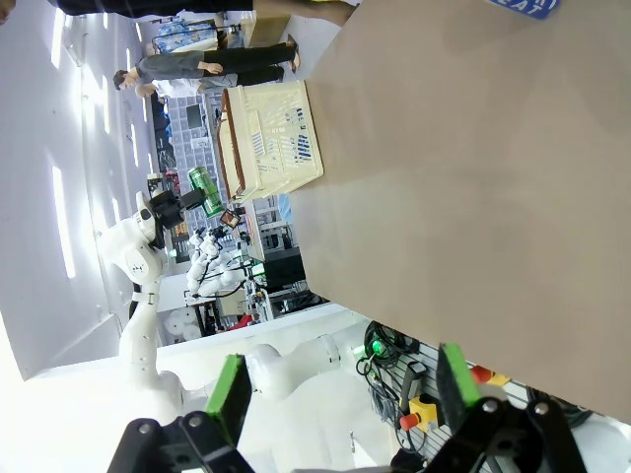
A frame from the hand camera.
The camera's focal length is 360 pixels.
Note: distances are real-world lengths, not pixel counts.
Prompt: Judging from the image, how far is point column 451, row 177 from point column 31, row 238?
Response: 288.8 centimetres

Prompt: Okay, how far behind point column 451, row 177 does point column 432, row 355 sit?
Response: 36.6 centimetres

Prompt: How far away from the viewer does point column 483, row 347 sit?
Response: 40.8 centimetres

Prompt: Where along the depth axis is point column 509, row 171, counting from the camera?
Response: 32.1 centimetres

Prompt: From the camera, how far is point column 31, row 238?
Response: 207.9 centimetres

